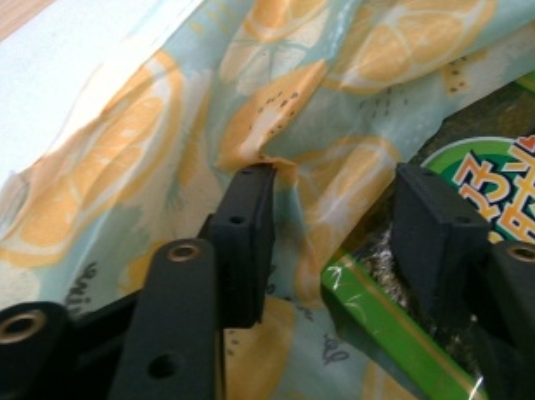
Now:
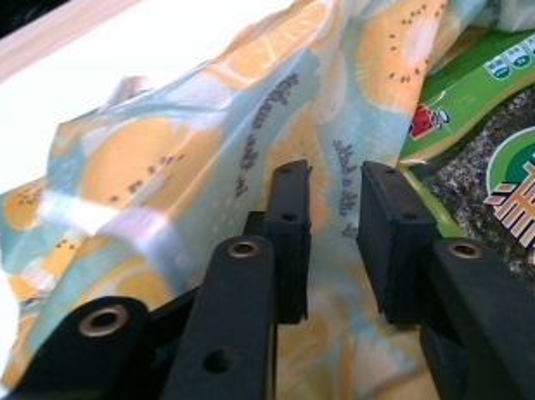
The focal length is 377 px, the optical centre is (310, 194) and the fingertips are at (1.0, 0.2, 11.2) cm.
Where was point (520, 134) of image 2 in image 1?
[437, 154]
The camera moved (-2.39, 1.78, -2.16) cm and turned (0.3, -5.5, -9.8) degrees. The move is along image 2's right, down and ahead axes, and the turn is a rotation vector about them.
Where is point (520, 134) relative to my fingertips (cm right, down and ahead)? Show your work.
Match in image 1: (437, 154)
Lens distortion: small
With the camera's turn undone = (437, 154) rotated by (-0.3, 5.5, 9.8) degrees = (484, 181)
Shift in y = 181 - 134 = 47 px
Pixels from centre = 181 - 194 = -13 px
Depth = (focal length · move down - pixels from centre · move ahead) / shift = (377 · 1.78 - (-13) · (-2.16)) / 47 = (671.06 - 28.08) / 47 = 642.98 / 47 = 13.7 cm
Right of the camera = (x - centre x) · depth / focal length = (520 - 310) · 13.7 / 377 = 7.6 cm
Down from the camera = (y - centre y) · depth / focal length = (134 - 194) · 13.7 / 377 = -2.2 cm
From the fingertips = (right, down, depth) - fingertips = (7.6, -2.2, 13.7) - (1.0, 0.2, 11.2) = (6.6, -2.4, 2.5) cm
Between the fingers? no
